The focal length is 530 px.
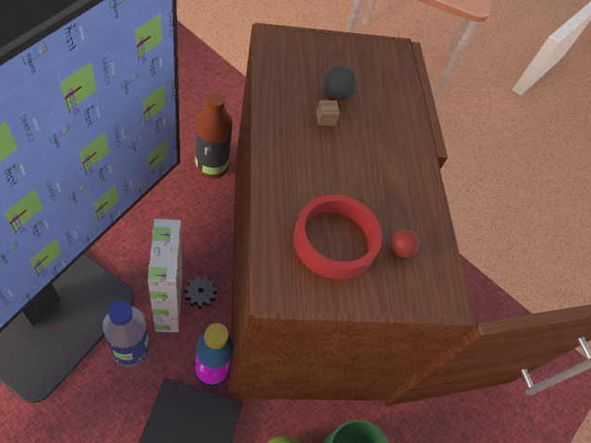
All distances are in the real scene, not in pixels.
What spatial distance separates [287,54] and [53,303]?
51.2 centimetres

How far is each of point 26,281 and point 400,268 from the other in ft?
1.572

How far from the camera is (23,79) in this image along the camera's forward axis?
0.489 meters

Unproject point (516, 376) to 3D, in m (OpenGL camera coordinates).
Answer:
(0.342, -0.240, -0.834)

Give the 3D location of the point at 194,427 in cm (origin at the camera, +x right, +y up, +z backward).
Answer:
(-14.3, -29.2, -74.3)

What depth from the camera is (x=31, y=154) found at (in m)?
0.557

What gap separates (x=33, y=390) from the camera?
741 millimetres

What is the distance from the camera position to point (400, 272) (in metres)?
0.580

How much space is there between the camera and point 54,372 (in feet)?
2.488

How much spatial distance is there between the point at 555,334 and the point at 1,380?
738mm

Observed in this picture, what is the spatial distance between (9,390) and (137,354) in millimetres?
189

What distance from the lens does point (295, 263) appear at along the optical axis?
0.563 meters

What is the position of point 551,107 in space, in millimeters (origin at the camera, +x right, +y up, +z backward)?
(1050, 469, -2216)

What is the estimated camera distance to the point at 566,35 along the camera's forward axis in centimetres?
202.3

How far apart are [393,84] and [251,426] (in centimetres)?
53.3

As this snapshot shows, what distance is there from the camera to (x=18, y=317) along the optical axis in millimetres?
790

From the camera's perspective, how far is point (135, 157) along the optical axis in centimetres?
75.1
